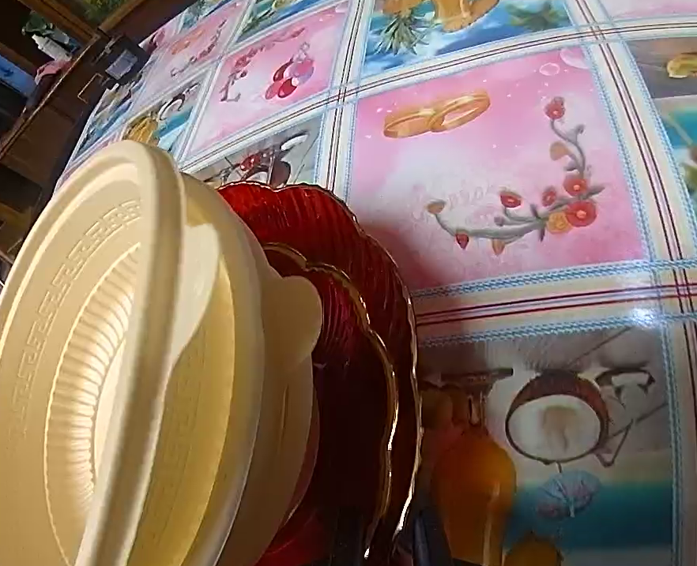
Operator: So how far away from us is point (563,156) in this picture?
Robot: 18.2 centimetres.
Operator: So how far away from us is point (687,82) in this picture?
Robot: 16.7 centimetres.
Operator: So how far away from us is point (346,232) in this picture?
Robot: 15.8 centimetres.
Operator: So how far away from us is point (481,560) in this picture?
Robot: 12.9 centimetres.
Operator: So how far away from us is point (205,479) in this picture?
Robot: 8.3 centimetres.
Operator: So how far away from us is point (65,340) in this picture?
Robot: 18.5 centimetres.
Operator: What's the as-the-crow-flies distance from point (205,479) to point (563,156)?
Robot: 17.5 centimetres.
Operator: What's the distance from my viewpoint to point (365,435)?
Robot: 13.0 centimetres.
